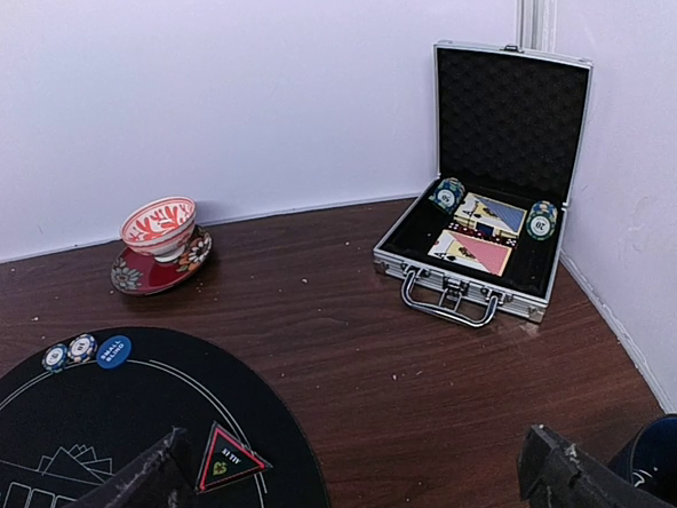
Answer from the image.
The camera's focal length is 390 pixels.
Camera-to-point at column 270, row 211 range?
62.5 centimeters
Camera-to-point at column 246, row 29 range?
45.7 centimeters
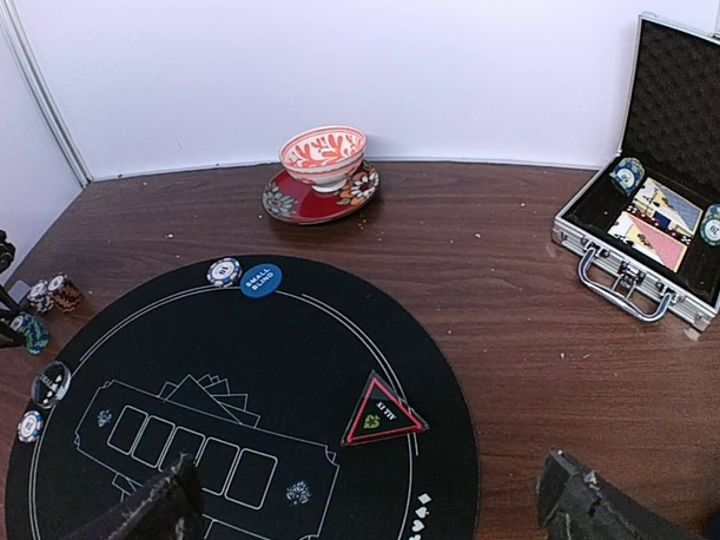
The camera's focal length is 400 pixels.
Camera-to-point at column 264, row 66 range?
52.9 centimeters
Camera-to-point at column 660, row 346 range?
30.2 centimeters
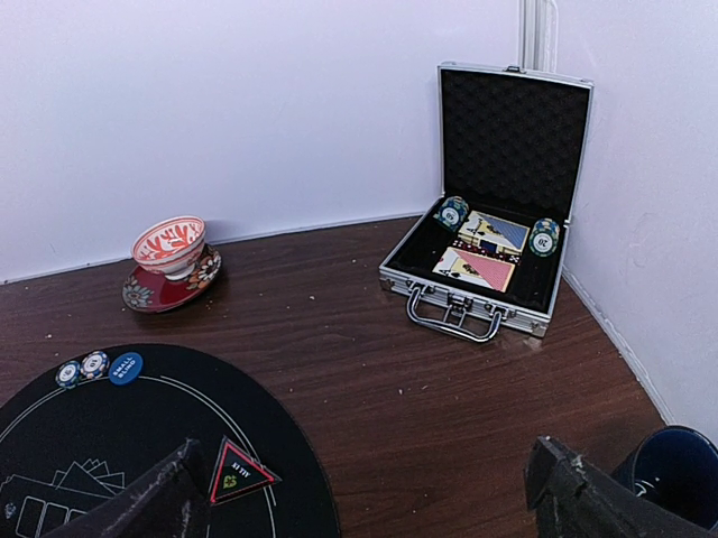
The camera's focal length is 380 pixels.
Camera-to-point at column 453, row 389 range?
34.3 centimeters
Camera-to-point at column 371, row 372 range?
36.8 centimeters
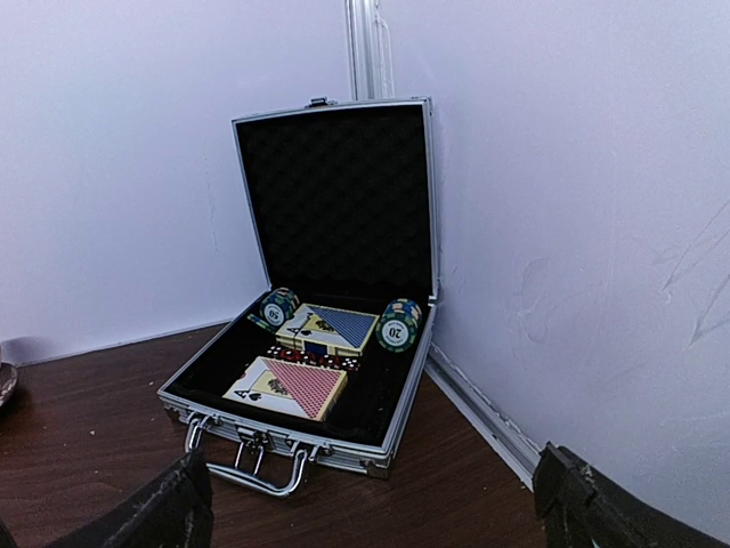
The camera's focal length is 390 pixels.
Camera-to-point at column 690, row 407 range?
15.8 centimeters
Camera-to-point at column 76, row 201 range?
36.9 centimeters
